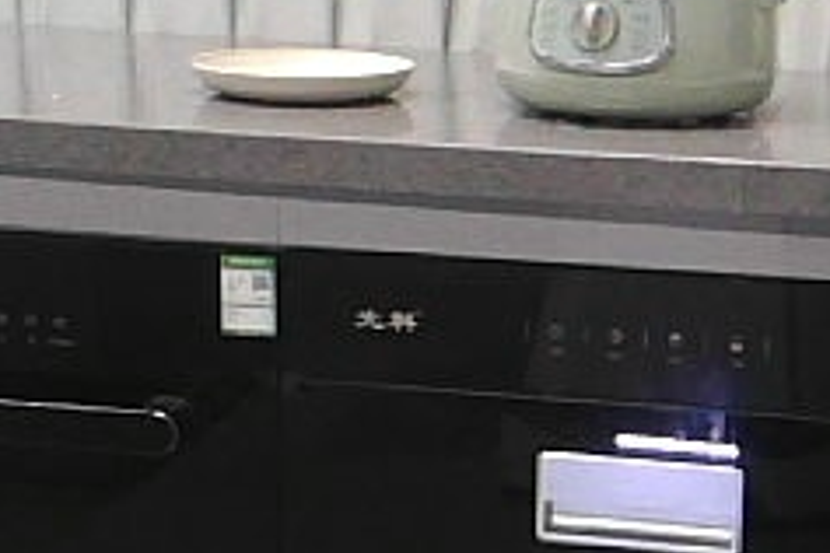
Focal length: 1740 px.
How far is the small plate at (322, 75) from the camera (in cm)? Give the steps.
Real size ≈ 17.2 cm
Endpoints: (201, 75), (407, 75)
Apparent size = 407 − 201 = 206 px
Depth = focal length × real size / apparent size = 1740 × 17.2 / 206 = 145.3 cm
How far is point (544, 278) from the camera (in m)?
1.344
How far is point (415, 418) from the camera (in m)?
1.388
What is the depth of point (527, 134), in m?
1.370
